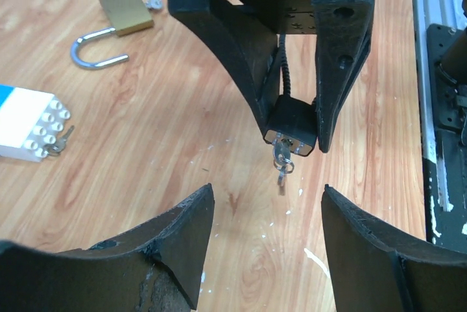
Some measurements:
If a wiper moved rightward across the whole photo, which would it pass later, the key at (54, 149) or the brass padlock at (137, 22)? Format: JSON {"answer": "the brass padlock"}
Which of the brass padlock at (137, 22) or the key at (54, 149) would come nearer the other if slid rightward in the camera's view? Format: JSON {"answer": "the key"}
